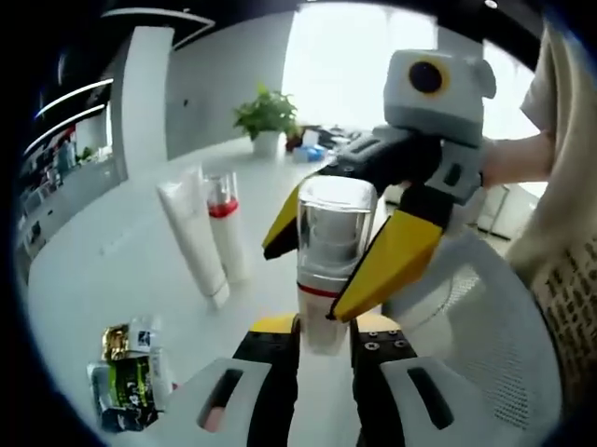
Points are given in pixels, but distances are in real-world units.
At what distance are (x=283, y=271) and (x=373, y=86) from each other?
225.5 cm

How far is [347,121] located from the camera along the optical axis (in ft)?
6.571

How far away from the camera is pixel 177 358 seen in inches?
6.16

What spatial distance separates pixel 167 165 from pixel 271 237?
3.594 ft

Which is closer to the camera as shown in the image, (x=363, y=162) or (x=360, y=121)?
(x=363, y=162)

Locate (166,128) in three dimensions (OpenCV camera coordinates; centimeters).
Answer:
(-224.4, -150.7, 200.8)

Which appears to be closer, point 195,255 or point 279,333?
point 279,333

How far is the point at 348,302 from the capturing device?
0.066 m

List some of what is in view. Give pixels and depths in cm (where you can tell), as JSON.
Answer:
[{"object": "potted plant", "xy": [266, 119], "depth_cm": 81.5}, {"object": "white desk", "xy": [112, 251]}, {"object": "slim red-collared spray bottle", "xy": [226, 228], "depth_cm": 21.6}, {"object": "white tube", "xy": [194, 240], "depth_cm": 17.0}]

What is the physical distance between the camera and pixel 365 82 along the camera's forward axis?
1695 millimetres

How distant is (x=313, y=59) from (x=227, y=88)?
3.863 feet

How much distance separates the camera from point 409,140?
4.50 inches

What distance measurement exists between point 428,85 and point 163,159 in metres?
3.167

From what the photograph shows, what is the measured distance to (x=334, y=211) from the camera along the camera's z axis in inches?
2.36

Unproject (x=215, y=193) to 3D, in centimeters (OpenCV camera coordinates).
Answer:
(-11.4, -4.0, 19.8)

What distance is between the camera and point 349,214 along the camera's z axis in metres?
0.060

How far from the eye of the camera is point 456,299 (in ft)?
0.599

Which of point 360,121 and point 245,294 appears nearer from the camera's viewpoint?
point 245,294
